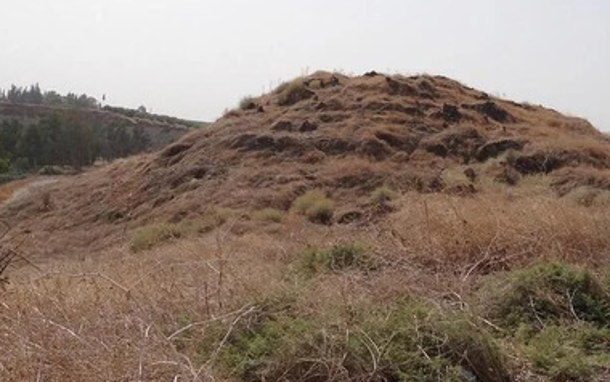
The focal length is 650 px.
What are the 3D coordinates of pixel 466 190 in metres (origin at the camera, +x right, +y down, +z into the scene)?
(3.65, -0.02, 14.37)

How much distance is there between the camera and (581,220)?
7819 millimetres

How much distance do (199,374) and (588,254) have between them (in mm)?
5304

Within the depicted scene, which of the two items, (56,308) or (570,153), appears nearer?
(56,308)

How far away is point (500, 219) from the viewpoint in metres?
7.35

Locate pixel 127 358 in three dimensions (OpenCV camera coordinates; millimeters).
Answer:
(-834, 792, 3194)

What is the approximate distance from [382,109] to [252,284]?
16.8 m

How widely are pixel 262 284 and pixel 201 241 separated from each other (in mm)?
5182

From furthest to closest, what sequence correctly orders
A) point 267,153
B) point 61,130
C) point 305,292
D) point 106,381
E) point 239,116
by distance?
point 61,130, point 239,116, point 267,153, point 305,292, point 106,381

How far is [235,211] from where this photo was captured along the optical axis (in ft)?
48.6

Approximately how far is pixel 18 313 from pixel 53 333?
0.37 meters

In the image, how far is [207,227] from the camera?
554 inches

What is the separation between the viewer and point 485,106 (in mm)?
21903

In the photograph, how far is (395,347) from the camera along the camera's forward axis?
3754 mm

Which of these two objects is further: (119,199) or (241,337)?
(119,199)

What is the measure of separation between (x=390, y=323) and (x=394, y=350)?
0.26m

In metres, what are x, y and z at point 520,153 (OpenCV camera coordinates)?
(6.07, -1.05, 17.70)

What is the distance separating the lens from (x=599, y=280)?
5823 millimetres

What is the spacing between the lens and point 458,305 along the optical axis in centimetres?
486

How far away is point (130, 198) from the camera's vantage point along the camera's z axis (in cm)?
1904

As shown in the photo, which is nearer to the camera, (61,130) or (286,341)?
(286,341)

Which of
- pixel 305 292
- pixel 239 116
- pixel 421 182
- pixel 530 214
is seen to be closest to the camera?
pixel 305 292

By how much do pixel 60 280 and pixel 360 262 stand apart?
9.73 ft
